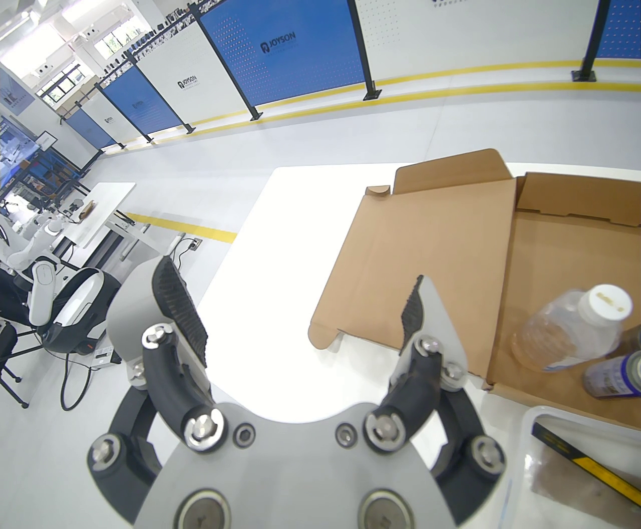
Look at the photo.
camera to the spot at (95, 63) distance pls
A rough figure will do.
About 3.4 m.
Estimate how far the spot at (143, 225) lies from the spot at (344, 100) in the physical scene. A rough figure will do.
It's about 2.5 m.
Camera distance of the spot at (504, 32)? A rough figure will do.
The spot at (504, 32) sits about 1.4 m away.
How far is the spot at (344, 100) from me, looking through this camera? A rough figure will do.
Around 2.2 m.
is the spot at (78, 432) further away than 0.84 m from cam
yes
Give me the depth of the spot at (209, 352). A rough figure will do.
0.5 m, roughly.
